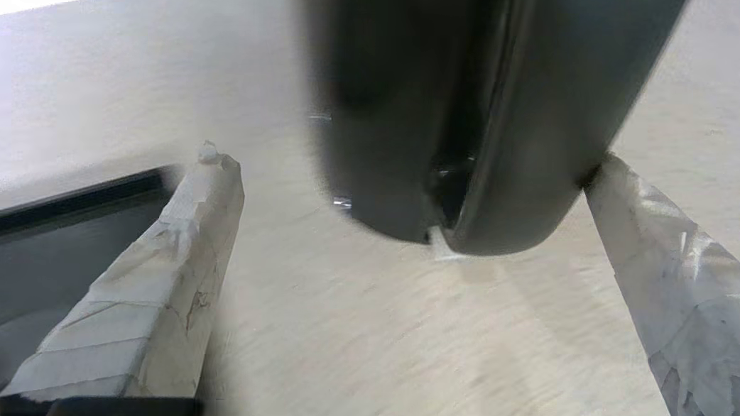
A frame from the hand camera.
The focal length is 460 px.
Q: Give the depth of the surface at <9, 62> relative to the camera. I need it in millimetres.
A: ~334 mm
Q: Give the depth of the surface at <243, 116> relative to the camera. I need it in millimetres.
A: ~303 mm
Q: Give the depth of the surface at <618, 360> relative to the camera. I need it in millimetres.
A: ~217 mm
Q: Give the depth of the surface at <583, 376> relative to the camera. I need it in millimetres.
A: ~214 mm
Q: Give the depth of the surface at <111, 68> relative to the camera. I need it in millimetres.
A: ~328 mm
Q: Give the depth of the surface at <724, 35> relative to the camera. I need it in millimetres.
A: ~336 mm
